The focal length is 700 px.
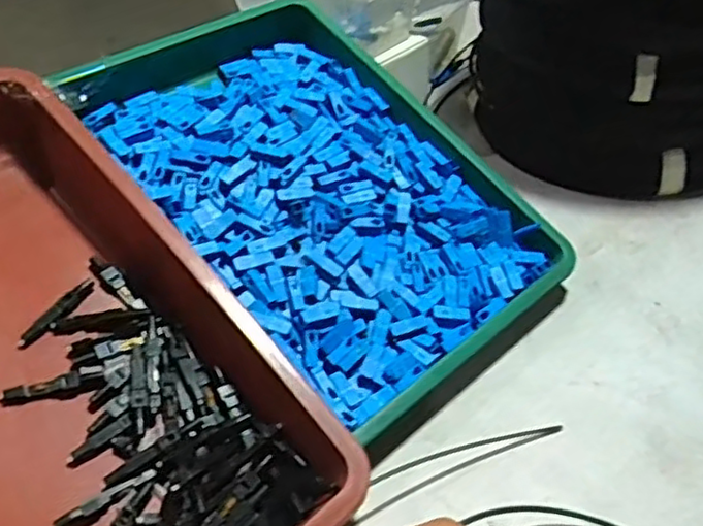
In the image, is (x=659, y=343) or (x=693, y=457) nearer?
(x=693, y=457)

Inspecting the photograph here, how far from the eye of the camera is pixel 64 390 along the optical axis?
39.2 centimetres

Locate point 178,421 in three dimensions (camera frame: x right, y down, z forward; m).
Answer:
(-0.095, 0.087, 0.392)

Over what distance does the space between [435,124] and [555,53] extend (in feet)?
0.352

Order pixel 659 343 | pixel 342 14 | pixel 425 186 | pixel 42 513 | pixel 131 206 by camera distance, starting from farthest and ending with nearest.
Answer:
1. pixel 342 14
2. pixel 425 186
3. pixel 659 343
4. pixel 131 206
5. pixel 42 513

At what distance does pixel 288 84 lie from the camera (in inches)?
21.71

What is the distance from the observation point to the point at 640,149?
549 millimetres

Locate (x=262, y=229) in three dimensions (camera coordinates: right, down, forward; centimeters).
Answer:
(-5.7, -2.2, 45.6)

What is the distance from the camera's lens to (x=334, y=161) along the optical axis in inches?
20.12

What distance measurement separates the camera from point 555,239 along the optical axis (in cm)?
48.8

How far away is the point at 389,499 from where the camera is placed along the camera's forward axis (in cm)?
38.5

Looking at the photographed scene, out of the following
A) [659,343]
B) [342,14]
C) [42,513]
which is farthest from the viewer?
[342,14]

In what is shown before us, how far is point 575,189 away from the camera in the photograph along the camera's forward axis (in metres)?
0.595

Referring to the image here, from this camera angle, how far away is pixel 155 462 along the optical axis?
1.212ft

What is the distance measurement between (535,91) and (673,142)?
11.6 centimetres

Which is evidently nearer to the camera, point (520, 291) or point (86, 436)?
point (86, 436)

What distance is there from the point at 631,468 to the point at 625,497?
0.82 inches

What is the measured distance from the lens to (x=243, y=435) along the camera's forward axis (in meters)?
0.387

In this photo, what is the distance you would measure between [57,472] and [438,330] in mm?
234

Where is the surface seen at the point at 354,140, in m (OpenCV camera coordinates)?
(0.003, -0.091, 0.526)

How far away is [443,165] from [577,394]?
0.193 m

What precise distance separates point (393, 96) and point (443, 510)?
31.1 centimetres

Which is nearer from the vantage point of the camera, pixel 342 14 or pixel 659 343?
pixel 659 343
